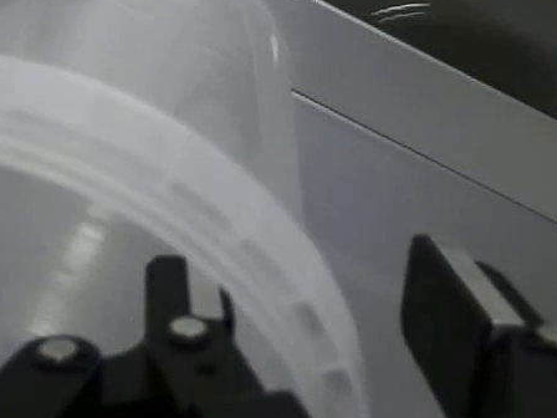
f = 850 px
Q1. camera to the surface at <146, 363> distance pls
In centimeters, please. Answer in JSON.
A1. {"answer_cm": 12.6}

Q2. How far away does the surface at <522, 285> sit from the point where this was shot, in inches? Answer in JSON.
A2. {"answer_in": 9.9}

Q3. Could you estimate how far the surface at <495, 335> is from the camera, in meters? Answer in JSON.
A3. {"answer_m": 0.140}

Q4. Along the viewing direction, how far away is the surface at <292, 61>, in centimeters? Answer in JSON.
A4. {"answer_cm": 22.1}

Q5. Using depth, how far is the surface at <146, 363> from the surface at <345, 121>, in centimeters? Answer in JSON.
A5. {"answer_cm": 11.9}

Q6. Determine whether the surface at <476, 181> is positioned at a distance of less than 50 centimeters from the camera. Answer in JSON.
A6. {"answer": true}

